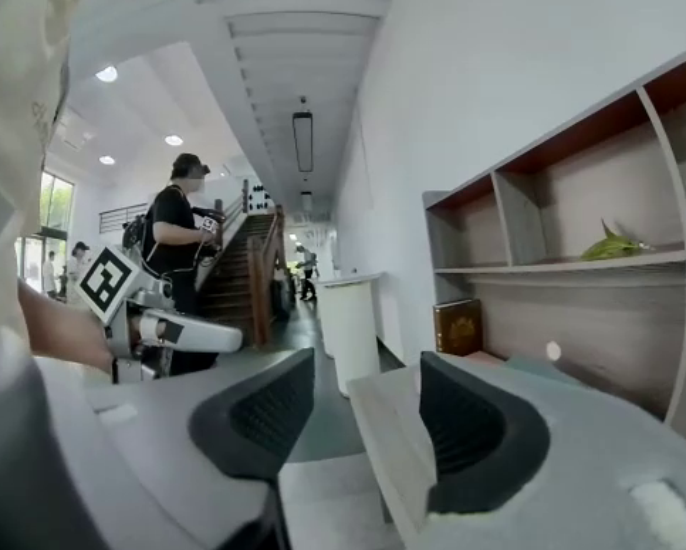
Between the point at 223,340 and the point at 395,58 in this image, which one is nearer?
the point at 223,340

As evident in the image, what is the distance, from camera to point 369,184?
1679mm

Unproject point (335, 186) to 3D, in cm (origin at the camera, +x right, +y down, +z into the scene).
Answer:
(-15.1, -158.8, 367.1)

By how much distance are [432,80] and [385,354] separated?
1936 mm

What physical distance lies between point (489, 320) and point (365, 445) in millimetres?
502

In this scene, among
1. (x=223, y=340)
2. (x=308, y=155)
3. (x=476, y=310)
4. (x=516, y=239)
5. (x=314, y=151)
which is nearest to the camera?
(x=223, y=340)

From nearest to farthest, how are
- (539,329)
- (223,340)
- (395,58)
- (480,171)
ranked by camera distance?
(223,340)
(539,329)
(480,171)
(395,58)

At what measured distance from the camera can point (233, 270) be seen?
128.95 inches

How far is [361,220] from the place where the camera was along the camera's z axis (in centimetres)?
211.1

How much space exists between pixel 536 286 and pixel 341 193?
3076 mm

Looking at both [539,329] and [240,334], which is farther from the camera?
[539,329]

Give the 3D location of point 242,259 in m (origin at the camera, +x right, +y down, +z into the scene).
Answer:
(-1.694, -0.234, 3.468)

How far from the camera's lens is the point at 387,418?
47.9cm

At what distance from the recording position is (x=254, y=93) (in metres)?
1.532

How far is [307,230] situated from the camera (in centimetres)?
474.9

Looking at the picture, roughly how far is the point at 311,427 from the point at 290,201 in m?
4.073

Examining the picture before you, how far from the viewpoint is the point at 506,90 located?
1.100 ft

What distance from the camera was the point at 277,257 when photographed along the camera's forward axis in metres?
3.976

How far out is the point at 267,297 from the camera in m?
2.803

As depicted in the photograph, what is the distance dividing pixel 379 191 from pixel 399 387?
1.293 meters

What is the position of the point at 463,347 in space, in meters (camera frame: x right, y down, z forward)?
(0.380, 0.243, 0.615)

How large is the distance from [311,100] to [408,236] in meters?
1.774

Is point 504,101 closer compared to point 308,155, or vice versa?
point 504,101
